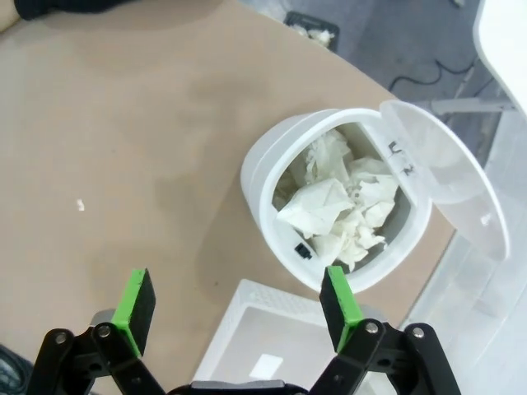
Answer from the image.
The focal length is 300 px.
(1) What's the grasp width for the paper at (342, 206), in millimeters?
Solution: 47 mm.
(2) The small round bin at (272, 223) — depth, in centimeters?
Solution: 20.2 cm.
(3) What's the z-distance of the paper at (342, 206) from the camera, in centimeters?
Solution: 22.4 cm.
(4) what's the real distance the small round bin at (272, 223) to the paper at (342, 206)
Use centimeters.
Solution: 6.0 cm.
